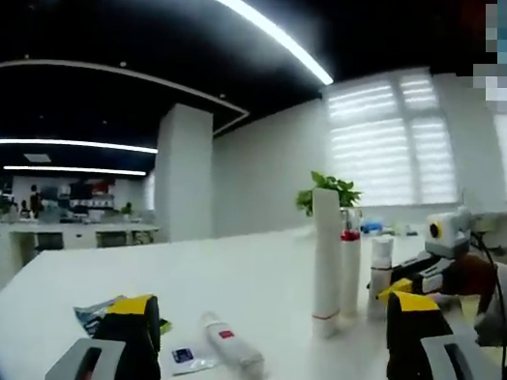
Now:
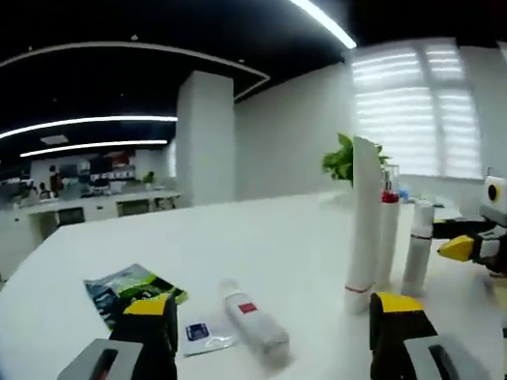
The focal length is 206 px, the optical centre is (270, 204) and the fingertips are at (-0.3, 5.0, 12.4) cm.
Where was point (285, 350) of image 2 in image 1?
[260, 368]
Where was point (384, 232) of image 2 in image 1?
[346, 266]
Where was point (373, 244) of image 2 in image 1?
[335, 277]
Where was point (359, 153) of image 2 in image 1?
[319, 200]
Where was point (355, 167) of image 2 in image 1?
[316, 213]
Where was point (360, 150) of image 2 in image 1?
[320, 198]
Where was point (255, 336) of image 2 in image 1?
[233, 357]
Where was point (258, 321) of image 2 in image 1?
[235, 344]
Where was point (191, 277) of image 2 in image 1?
[174, 309]
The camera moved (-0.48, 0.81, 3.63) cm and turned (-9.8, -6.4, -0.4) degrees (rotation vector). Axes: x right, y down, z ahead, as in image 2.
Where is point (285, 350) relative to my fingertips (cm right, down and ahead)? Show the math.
In image 1: (260, 368)
Lens distortion: too large to triangulate
Depth by eye: about 14.8 cm
Right of the camera: about 1.4 cm
Down from the camera: about 13.0 cm
From the fingertips = (right, down, depth) - fingertips = (1.4, 13.0, 14.8) - (-0.3, 5.0, 12.4) = (1.7, 8.0, 2.4) cm
Would the fingertips close on that exact spot? no
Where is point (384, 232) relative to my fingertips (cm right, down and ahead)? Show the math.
In image 1: (346, 266)
Lens distortion: too large to triangulate
Depth by eye: about 23.0 cm
Right of the camera: about 14.5 cm
Down from the camera: about 3.6 cm
From the fingertips = (right, down, depth) - fingertips = (14.5, 3.6, 23.0) - (-0.3, 5.0, 12.4) = (14.8, -1.4, 10.6) cm
Would the fingertips close on that exact spot? no
